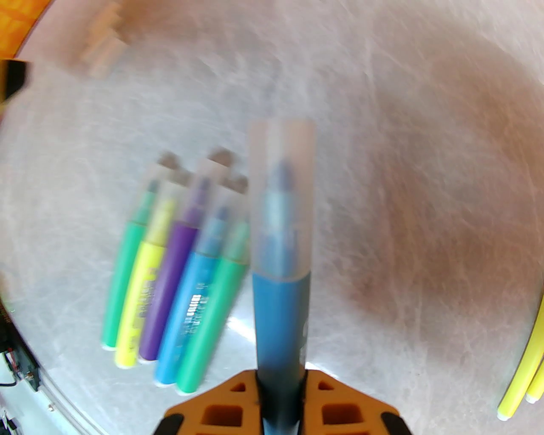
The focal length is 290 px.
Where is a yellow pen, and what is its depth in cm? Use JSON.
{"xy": [172, 189], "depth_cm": 14.8}
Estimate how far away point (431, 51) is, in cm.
12.0
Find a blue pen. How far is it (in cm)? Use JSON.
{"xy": [280, 145], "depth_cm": 6.0}
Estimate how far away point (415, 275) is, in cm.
13.2
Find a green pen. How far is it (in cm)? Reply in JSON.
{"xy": [134, 230], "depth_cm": 15.0}
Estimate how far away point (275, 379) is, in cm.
7.2
